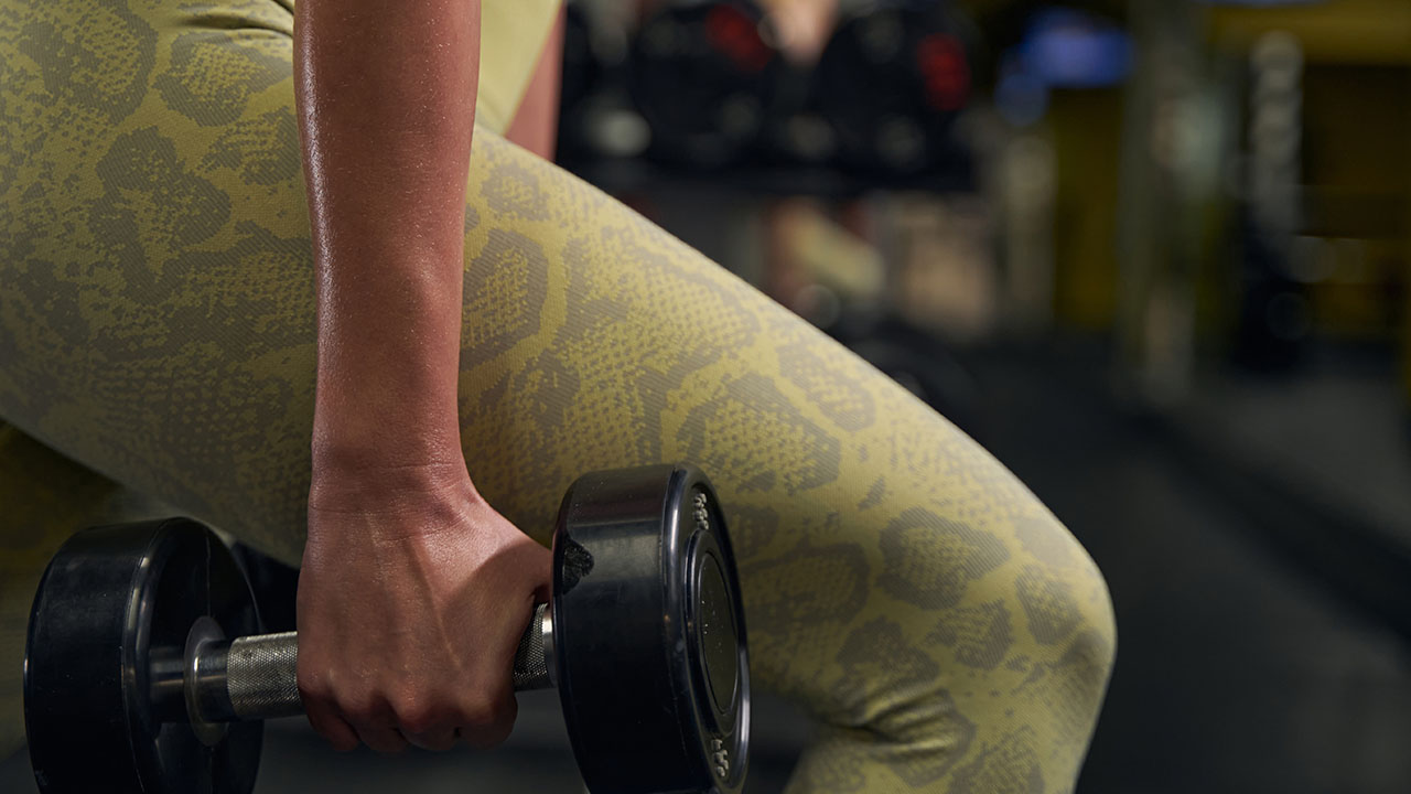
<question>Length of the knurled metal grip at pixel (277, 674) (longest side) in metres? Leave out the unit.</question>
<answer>0.137</answer>
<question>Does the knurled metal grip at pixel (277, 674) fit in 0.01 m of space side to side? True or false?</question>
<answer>false</answer>
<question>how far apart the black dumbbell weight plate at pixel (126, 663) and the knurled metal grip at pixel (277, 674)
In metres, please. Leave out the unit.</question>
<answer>0.057</answer>
